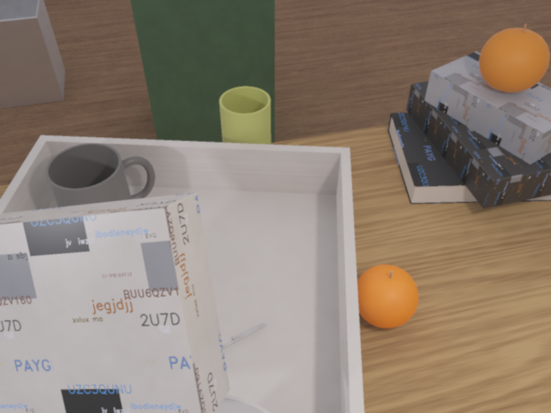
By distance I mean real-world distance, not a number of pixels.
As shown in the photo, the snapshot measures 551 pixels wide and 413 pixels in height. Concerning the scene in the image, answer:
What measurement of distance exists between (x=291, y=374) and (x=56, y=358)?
23.4 cm

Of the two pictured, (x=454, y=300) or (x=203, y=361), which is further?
(x=454, y=300)

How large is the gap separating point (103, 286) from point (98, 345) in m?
0.045

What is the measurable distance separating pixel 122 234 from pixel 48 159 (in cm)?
40.0

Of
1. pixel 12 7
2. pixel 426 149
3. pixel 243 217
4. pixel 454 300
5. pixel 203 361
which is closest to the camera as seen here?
pixel 203 361

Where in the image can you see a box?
(494,108)

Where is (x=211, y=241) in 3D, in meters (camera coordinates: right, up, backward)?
(-0.079, -0.043, -0.661)

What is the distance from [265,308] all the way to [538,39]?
0.446 metres

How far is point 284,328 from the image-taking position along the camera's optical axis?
1.874ft

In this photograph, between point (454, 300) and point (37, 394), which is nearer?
point (37, 394)

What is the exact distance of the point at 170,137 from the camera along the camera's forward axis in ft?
5.765

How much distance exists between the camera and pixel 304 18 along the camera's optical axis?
268.2 cm

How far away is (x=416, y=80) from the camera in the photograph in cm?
225.8

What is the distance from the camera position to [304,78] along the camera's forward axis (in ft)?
7.460

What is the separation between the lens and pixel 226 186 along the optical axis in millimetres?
723

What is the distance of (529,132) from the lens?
2.067 ft

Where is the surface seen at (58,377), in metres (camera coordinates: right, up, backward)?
(-0.159, -0.126, -0.394)

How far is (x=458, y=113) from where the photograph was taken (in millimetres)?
707
